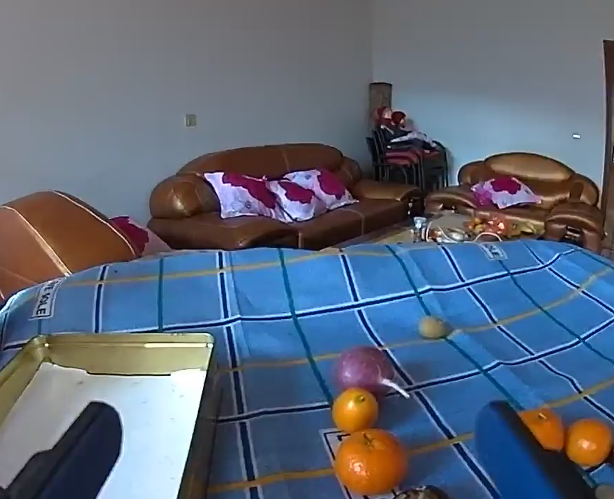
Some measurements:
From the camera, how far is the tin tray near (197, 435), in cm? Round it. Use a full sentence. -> Seen from the camera, the tin tray near (197, 435) lies at a depth of 25cm.
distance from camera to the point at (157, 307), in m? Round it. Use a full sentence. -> From the viewpoint of this photo, the point at (157, 307) is 0.48m away.
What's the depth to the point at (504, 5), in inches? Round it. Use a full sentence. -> In this image, the depth of the point at (504, 5) is roughly 141in.
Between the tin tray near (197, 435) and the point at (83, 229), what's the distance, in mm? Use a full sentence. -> The straight-line distance between the tin tray near (197, 435) and the point at (83, 229) is 1230mm.
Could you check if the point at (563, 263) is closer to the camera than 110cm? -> yes
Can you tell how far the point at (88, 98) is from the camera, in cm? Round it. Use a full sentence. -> The range from the camera to the point at (88, 98) is 231cm.
